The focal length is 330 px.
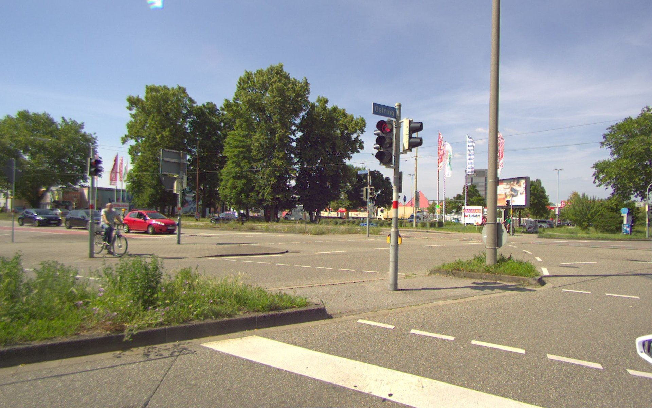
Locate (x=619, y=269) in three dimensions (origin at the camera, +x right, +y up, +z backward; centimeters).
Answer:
(793, -164, -912)

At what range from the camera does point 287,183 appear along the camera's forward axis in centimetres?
5479

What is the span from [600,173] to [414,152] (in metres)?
20.8

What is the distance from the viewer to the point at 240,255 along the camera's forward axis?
1148cm

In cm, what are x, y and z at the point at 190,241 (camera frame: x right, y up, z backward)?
(-662, -162, -1605)

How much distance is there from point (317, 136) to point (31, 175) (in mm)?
58042

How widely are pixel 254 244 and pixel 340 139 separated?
39.8 metres

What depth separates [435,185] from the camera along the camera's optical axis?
42.5 metres

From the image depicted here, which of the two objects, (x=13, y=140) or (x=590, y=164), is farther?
(x=13, y=140)

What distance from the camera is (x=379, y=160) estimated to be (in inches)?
246

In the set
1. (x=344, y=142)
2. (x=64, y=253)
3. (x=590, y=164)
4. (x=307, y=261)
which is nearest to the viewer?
(x=307, y=261)

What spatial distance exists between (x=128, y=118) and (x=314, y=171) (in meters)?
38.6

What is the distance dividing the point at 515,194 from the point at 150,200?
182ft

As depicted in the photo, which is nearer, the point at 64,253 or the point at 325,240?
the point at 64,253

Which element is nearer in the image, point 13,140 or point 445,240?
point 445,240

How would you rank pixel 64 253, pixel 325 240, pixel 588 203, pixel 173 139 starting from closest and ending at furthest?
1. pixel 64 253
2. pixel 325 240
3. pixel 588 203
4. pixel 173 139

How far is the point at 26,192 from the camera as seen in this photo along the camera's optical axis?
69905 millimetres

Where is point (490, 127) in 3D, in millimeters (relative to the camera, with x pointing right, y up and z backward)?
(3771, 1757, -7785)

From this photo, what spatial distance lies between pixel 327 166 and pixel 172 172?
109ft

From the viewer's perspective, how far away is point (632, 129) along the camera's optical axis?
3516 cm

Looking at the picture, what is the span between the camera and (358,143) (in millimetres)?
51403

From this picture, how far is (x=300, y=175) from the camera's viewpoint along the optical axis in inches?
2077

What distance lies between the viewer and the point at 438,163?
1665 inches
